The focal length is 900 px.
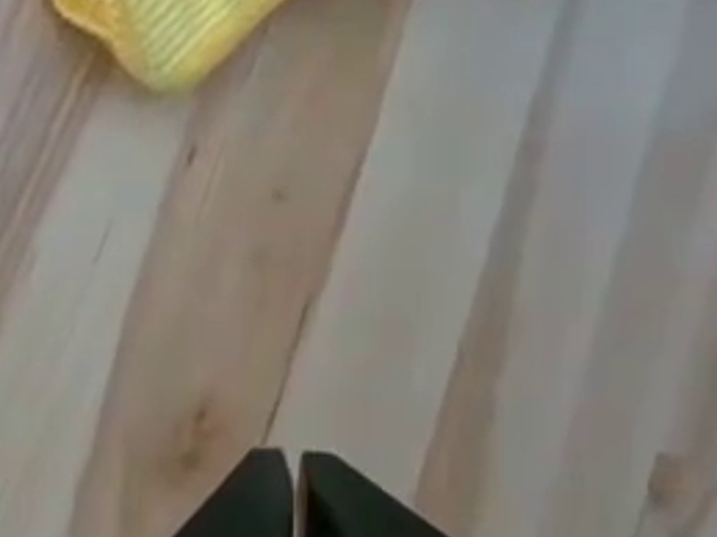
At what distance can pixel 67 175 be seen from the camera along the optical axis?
0.16 meters

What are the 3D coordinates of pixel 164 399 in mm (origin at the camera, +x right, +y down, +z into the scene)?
(-38, 26, 173)

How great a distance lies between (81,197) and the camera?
160 mm

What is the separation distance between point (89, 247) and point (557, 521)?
0.16 metres

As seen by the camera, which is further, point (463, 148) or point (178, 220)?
point (463, 148)

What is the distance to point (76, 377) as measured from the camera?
0.527ft

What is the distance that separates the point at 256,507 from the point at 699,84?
0.23 m

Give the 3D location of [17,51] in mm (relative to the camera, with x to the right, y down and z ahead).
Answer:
(-59, -38, 150)

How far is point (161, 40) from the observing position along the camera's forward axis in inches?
6.41

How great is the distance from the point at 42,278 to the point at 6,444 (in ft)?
0.10

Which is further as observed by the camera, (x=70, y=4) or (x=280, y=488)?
(x=70, y=4)

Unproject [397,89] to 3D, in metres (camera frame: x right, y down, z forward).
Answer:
(0.008, -0.039, 0.205)

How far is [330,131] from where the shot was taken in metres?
0.19

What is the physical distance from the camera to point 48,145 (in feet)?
0.51

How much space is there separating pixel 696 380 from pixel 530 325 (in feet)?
0.26

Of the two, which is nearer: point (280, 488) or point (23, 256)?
point (280, 488)

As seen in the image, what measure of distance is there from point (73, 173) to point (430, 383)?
101 millimetres

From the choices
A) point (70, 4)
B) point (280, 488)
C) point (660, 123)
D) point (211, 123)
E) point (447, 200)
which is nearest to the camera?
point (280, 488)

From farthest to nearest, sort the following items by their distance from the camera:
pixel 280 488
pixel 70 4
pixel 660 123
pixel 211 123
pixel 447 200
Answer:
pixel 660 123, pixel 447 200, pixel 211 123, pixel 70 4, pixel 280 488

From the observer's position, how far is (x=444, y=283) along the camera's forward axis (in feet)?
0.72

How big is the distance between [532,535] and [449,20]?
13.4cm

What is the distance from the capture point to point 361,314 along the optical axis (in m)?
0.20

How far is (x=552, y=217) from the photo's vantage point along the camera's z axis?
0.24 meters
